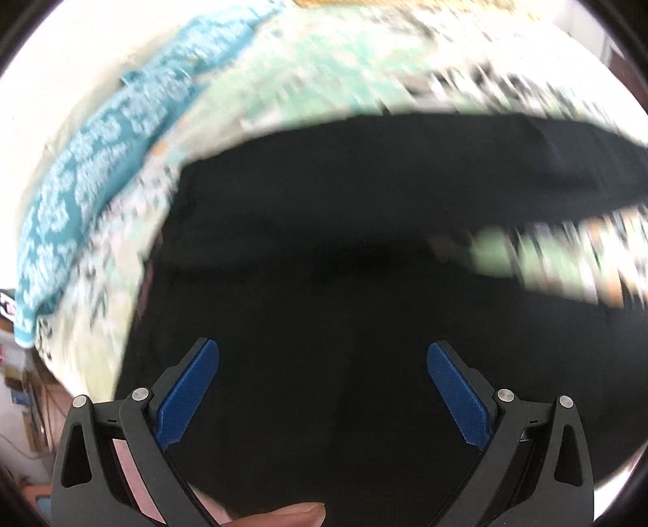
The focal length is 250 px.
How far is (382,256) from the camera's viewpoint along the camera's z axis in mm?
171

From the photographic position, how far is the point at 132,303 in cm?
23.6

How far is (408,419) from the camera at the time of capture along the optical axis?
0.124 metres

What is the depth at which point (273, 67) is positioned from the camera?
1.262ft

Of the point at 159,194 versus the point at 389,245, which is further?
the point at 159,194

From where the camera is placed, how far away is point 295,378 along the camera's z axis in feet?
0.500

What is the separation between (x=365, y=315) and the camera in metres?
0.157

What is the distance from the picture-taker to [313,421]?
138 millimetres

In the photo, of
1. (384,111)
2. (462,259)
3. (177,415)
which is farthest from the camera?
(384,111)

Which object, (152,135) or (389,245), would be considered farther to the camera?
(152,135)

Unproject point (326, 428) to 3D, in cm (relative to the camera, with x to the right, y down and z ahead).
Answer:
(0.2, 10.4, 13.5)

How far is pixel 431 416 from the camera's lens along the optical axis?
0.121m

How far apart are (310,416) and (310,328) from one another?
0.194 ft

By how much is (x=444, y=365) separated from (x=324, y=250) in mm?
114

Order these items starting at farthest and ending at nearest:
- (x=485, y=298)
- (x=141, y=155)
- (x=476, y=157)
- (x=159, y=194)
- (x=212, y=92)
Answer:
(x=212, y=92)
(x=141, y=155)
(x=159, y=194)
(x=476, y=157)
(x=485, y=298)

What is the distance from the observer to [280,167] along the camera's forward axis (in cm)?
23.8

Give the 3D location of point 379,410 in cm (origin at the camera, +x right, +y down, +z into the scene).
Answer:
(3.4, 8.9, 13.1)

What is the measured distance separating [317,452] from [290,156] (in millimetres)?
261

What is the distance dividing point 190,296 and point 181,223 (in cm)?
8.9

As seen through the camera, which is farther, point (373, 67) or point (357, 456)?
point (373, 67)

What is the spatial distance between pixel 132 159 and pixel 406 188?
473 millimetres

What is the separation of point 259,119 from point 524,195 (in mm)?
343

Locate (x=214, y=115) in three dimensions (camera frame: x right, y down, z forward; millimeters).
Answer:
(-192, -262, 357)
